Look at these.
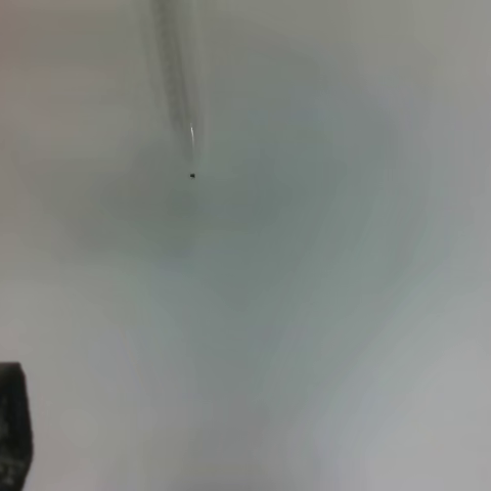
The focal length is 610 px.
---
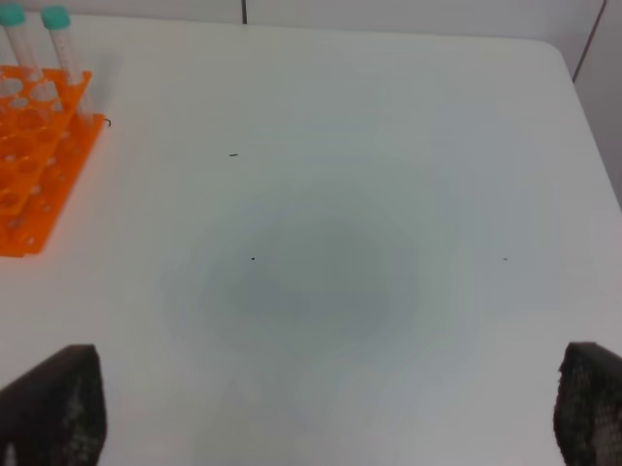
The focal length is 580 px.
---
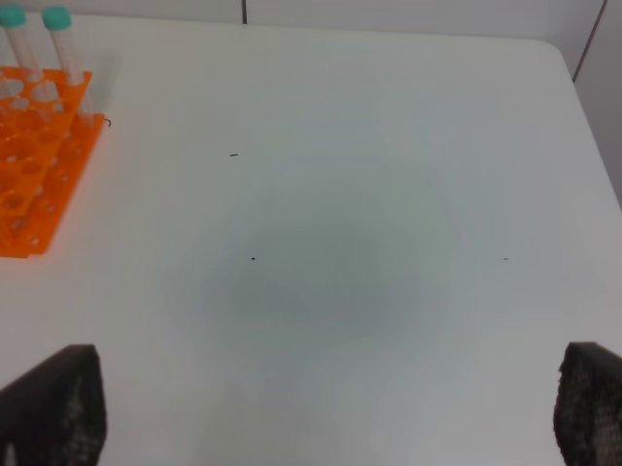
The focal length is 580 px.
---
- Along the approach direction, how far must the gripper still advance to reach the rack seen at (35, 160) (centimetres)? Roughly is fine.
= 35
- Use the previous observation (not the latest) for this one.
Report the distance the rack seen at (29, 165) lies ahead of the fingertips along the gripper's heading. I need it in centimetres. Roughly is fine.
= 35
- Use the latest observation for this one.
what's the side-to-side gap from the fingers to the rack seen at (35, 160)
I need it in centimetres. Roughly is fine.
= left: 22
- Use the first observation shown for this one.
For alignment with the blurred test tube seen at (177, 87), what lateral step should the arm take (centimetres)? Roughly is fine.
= left: 4
